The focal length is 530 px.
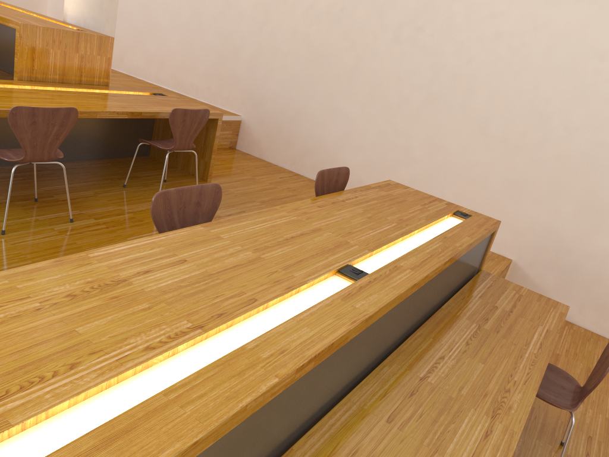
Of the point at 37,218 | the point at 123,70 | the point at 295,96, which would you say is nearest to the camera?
the point at 37,218

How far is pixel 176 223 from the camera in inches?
82.3

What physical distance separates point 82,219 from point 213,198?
1404 mm

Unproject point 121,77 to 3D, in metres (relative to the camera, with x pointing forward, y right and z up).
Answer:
(6.35, -2.20, 1.82)

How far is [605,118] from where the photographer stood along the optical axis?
13.2 ft

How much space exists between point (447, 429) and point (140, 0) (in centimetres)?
623

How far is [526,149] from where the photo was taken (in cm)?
434

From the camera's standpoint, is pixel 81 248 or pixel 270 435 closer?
pixel 270 435

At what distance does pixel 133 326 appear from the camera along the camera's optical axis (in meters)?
1.29

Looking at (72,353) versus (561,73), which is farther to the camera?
(561,73)

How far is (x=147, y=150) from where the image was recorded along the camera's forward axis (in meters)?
4.81

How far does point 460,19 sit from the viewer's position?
14.6 feet

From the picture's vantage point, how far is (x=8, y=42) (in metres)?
4.86

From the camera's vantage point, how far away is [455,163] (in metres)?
4.67

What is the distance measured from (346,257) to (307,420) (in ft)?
2.24

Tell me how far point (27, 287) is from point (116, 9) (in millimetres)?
3976

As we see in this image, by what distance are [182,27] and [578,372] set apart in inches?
207

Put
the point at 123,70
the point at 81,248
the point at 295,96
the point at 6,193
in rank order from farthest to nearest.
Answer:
the point at 123,70 > the point at 295,96 > the point at 6,193 > the point at 81,248

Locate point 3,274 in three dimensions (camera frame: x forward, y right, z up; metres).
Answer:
(1.37, -0.78, -0.12)

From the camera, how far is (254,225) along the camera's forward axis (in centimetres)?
213

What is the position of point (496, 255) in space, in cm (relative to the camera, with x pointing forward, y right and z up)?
(455, 165, -23)

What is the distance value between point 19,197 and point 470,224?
275cm
